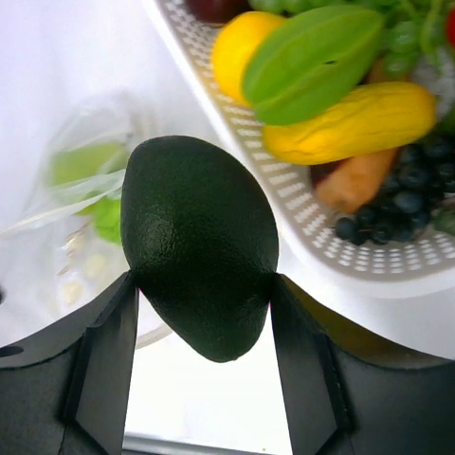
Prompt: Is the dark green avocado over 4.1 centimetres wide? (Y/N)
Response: Y.

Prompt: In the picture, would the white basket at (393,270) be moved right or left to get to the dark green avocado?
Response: Left.

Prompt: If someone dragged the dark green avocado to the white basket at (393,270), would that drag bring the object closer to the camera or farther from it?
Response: Farther.

